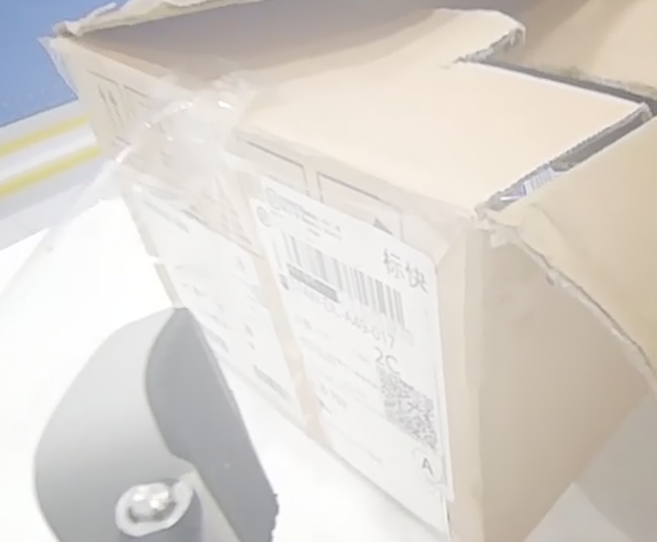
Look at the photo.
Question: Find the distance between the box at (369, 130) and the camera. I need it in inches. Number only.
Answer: 6.8

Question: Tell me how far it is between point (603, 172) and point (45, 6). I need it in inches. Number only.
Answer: 92.1

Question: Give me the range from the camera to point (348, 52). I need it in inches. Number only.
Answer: 9.1

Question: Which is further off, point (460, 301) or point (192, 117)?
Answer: point (192, 117)

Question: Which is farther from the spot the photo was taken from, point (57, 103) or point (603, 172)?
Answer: point (57, 103)

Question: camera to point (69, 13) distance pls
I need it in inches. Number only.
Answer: 86.2

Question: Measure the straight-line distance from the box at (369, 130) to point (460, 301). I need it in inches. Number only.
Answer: 2.2

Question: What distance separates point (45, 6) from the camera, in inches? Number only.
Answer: 84.1

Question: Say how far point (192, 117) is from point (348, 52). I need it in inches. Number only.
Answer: 2.5

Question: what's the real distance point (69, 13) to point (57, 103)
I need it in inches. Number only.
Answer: 11.3

